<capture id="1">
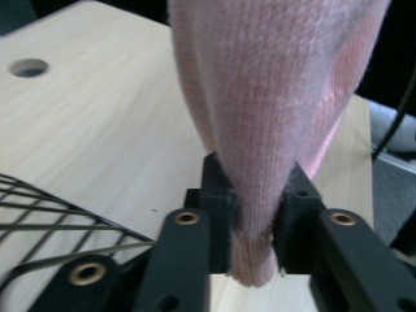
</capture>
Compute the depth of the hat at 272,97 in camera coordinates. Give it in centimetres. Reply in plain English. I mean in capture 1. The hat at 272,97 sits about 6.7 centimeters away.
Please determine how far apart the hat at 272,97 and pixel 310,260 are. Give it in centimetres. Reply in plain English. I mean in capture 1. 4.9 centimeters
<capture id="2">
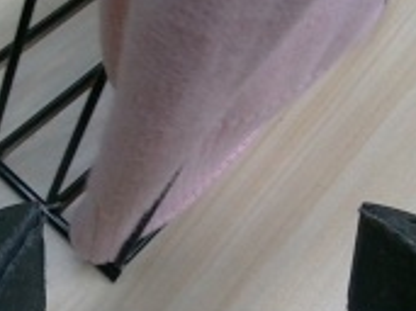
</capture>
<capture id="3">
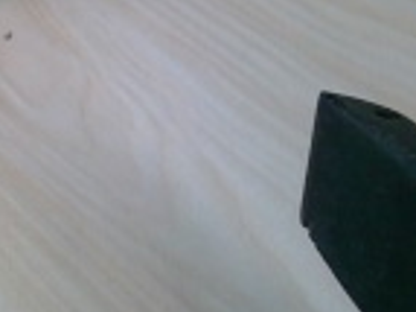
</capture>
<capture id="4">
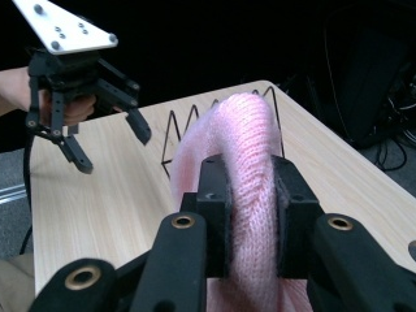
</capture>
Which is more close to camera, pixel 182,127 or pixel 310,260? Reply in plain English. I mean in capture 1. Pixel 310,260, it seems.
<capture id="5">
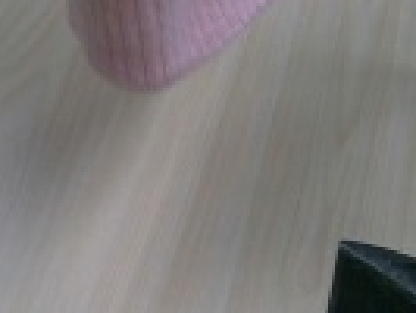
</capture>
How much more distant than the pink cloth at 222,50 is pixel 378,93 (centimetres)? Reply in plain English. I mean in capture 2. Roughly 15.1 centimeters farther from the camera.
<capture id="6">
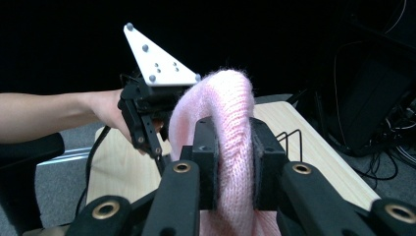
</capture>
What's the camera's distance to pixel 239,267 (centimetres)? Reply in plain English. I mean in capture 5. It's roughly 33.1 centimeters from the lens.
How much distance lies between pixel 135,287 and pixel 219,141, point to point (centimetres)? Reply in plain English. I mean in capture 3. approx 5.9 centimeters
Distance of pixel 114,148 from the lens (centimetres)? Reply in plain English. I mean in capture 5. Roughly 36.3 centimeters from the viewpoint.
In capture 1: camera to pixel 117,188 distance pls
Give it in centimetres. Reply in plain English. 31.7 centimeters.
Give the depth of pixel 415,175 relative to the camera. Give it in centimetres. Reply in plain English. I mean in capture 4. Approximately 153.2 centimeters.
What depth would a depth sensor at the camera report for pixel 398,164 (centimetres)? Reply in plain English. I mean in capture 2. The camera is 22.7 centimeters from pixel 398,164.
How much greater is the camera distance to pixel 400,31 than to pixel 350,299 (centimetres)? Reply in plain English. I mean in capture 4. I'd say 112.8 centimeters.
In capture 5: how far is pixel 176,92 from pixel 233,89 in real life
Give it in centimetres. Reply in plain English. About 3.5 centimeters, straight-line.
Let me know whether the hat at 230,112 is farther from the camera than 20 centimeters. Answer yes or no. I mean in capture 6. No.
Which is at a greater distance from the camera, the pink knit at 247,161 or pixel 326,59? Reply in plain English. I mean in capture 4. Farther: pixel 326,59
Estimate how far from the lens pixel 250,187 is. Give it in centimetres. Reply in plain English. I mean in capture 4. Somewhere near 8.6 centimeters.
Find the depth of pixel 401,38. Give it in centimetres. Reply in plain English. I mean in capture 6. Depth: 110.5 centimeters.
